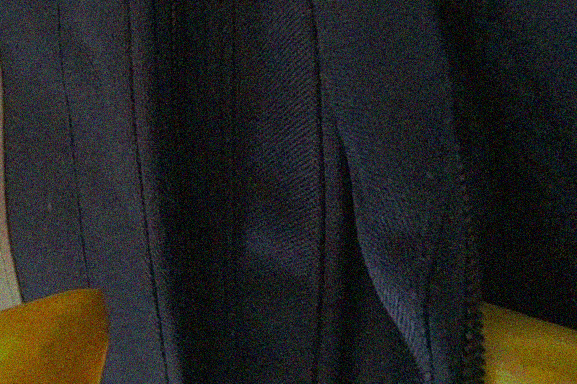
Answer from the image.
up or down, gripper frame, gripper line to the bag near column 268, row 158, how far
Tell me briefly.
1.0 inches up relative to the gripper axis.

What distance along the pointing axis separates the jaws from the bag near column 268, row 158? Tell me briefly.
About 0.7 inches, forward only.

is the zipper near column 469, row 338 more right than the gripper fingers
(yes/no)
yes

